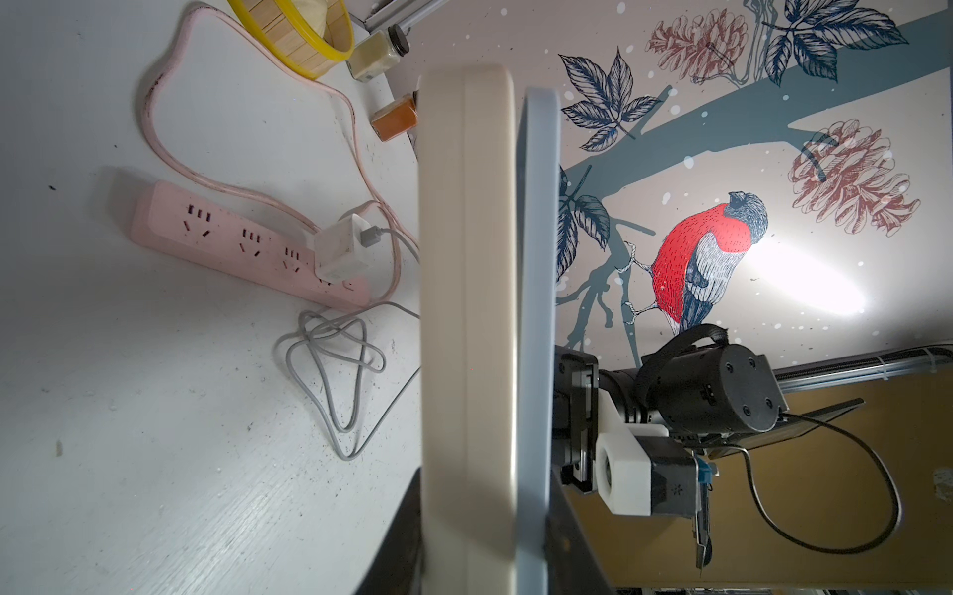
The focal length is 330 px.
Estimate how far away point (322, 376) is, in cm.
36.8
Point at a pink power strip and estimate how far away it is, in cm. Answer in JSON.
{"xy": [183, 226], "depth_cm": 25.4}
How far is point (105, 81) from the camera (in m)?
0.26
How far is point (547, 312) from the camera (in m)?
0.07
